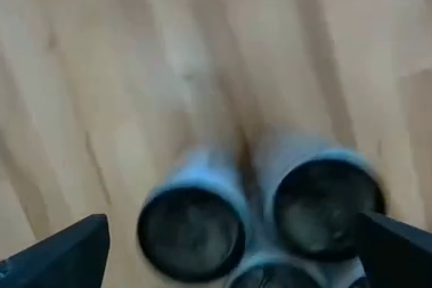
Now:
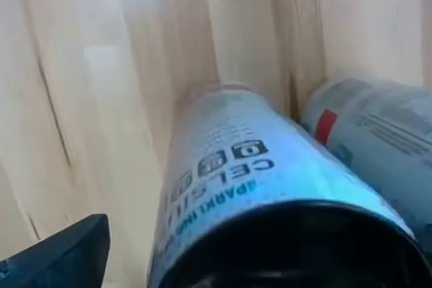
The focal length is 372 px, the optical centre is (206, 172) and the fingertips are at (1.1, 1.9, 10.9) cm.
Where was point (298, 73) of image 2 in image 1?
[244, 126]
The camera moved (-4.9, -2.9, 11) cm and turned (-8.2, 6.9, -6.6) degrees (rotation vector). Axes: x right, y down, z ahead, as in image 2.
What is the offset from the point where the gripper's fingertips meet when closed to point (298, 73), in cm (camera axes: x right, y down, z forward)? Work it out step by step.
In image 1: (244, 126)
Lens distortion: small
With the camera's turn undone = (244, 126) rotated by (8.2, -6.9, 6.6) degrees = (208, 73)
Parallax in x = 208 - 298 = -90 px
Pixels from centre = 208 - 206 = 2 px
Depth = (focal length × move right - pixels from centre × move ahead) / parallax = (372 × (-4.9) - 2 × 11) / (-90) = (-1822.8 - 22) / (-90) = -1844.8 / (-90) = 20.5 cm
Right of the camera = (x - centre x) × depth / focal length = (298 - 206) × 20.5 / 372 = 5.1 cm
Down from the camera = (y - centre y) × depth / focal length = (73 - 172) × 20.5 / 372 = -5.5 cm
Offset = (right, down, depth) - fingertips = (5.1, -5.5, 20.5) - (1.1, 1.9, 10.9) = (4.0, -7.4, 9.6) cm
Between the fingers? no
